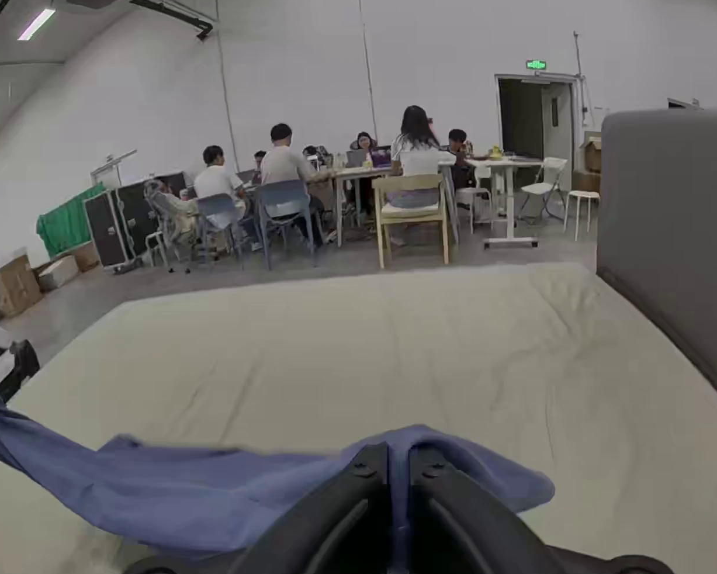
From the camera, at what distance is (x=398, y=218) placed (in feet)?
8.53

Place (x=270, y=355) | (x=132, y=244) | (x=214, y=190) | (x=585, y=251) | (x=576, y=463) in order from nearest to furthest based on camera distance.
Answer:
(x=576, y=463) → (x=270, y=355) → (x=585, y=251) → (x=214, y=190) → (x=132, y=244)

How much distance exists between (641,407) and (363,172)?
3008mm

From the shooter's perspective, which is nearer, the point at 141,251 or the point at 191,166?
the point at 141,251

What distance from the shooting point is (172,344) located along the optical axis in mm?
888

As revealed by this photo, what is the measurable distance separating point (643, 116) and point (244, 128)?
6174 millimetres

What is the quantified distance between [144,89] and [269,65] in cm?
288.9

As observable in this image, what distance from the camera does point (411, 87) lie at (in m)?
4.88

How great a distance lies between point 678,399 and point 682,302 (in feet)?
0.75

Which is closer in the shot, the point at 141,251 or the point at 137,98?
the point at 141,251

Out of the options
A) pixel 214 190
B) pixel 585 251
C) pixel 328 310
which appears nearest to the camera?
pixel 328 310

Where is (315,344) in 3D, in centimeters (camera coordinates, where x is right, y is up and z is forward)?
(-10.3, -13.4, 77.0)

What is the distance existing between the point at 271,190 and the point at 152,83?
5450 millimetres

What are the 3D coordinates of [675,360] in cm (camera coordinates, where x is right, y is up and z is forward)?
(64.4, -14.0, 45.6)

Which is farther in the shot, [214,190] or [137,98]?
[137,98]

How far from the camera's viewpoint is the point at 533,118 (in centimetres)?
538.8

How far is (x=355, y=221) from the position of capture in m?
4.38

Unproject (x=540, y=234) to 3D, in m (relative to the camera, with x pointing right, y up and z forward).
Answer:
(1.851, 0.567, 3.052)

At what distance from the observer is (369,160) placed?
3.61 m

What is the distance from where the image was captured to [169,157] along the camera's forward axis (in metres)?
5.82

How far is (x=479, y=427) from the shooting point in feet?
1.50

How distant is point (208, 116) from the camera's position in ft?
17.86

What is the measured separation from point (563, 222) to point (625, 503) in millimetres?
4039
